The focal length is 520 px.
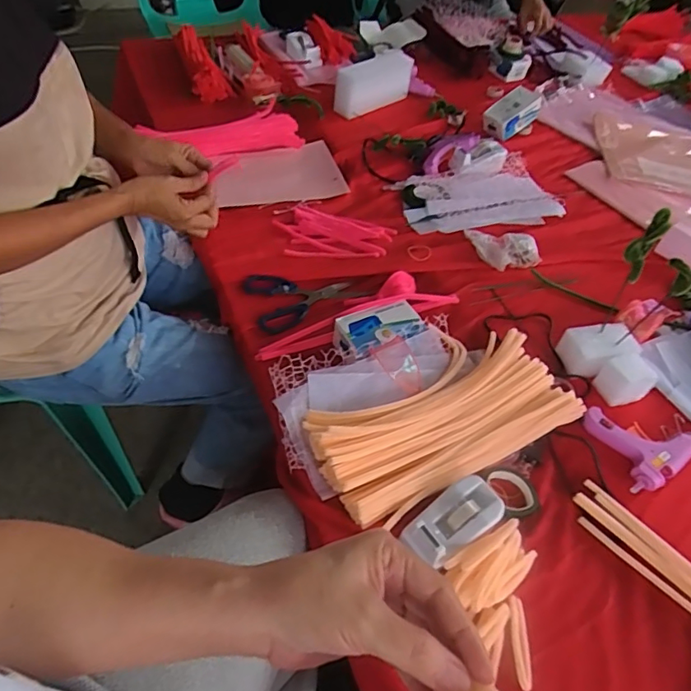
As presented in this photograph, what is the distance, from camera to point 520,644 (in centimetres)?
47.5

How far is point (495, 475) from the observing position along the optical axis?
0.588 metres

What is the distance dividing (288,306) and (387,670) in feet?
1.495

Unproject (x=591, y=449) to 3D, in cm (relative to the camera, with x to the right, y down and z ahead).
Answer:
(28.6, 12.1, 61.0)

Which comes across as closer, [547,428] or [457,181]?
[547,428]

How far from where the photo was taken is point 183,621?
0.286 m

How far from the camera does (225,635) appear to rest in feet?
0.937

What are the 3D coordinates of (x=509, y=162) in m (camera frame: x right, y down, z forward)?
(0.316, -0.352, 1.010)

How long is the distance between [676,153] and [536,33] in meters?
0.633

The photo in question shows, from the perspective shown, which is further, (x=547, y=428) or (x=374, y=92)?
(x=374, y=92)

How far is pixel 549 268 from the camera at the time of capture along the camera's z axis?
0.830 metres

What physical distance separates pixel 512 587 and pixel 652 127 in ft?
3.846

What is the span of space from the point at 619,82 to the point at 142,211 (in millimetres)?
1309

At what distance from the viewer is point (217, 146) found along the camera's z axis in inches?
38.53

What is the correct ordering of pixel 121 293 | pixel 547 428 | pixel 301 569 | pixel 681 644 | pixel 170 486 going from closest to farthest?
pixel 301 569
pixel 681 644
pixel 547 428
pixel 121 293
pixel 170 486

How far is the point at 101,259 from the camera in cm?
67.5

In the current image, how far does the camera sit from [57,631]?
11.48 inches

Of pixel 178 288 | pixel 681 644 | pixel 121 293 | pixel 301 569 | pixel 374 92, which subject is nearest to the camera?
pixel 301 569

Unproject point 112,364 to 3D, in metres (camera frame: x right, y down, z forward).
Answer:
(-0.304, 0.025, 0.683)

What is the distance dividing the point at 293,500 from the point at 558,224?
2.179ft

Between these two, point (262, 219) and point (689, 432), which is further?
point (262, 219)

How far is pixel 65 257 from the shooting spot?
0.625 metres

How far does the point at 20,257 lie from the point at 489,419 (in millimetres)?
543
